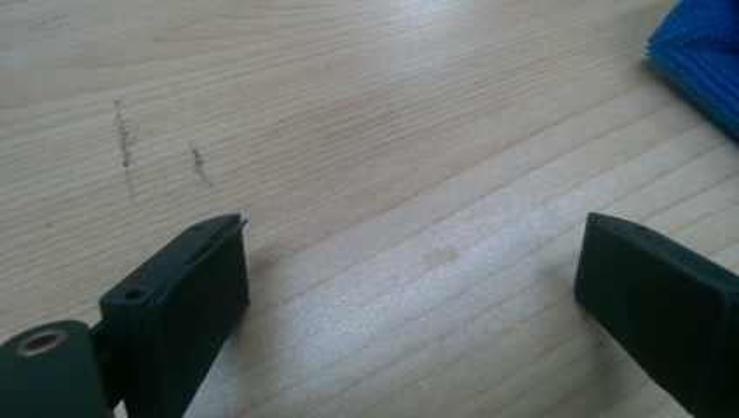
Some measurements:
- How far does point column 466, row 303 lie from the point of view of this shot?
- Approx. 98 mm
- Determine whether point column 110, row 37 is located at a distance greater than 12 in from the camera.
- No
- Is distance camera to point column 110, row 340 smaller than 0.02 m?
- No
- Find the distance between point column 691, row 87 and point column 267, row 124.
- Approx. 137 mm
